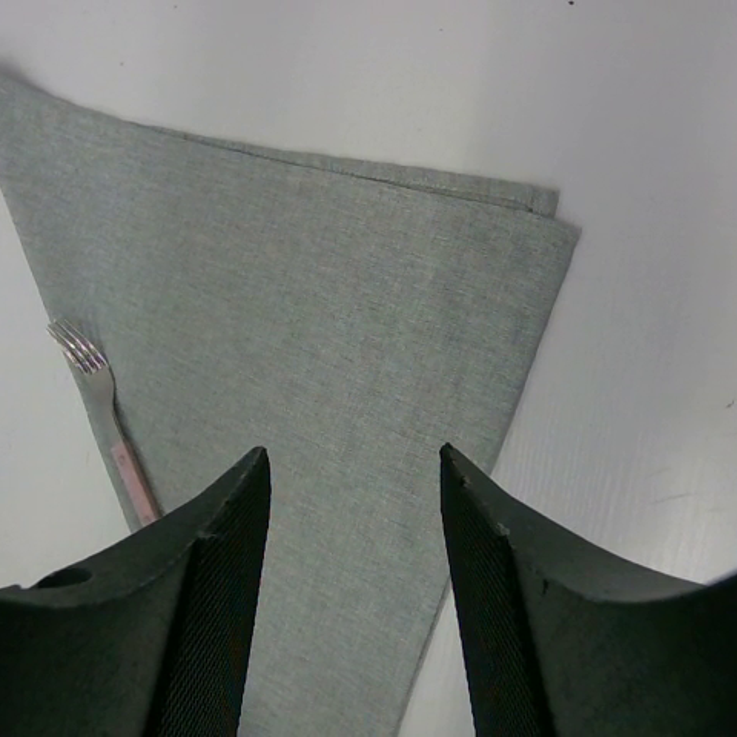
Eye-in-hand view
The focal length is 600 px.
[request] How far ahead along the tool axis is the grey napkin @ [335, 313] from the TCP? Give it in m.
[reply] 0.180 metres from the fingertips.
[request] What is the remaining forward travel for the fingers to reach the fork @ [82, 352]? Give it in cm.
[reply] 20.4 centimetres along the approach axis.
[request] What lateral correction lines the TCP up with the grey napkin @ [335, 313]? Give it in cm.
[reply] 1.2 centimetres left, approximately.
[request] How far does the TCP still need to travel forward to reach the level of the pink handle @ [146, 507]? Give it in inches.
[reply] Still 4.5 inches.
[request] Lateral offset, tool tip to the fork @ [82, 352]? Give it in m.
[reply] About 0.194 metres left.
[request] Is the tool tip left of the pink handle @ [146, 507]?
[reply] no
